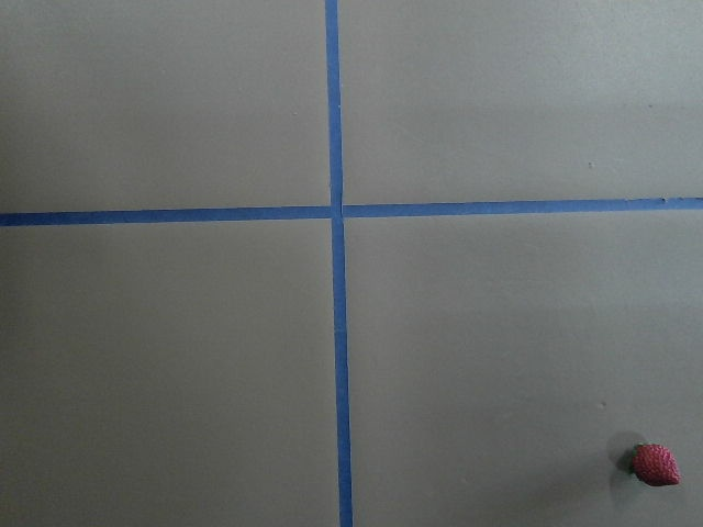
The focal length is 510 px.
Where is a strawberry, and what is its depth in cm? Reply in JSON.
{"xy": [656, 464], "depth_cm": 37.5}
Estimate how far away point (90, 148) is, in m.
0.395
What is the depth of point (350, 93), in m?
0.405
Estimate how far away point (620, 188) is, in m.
0.411
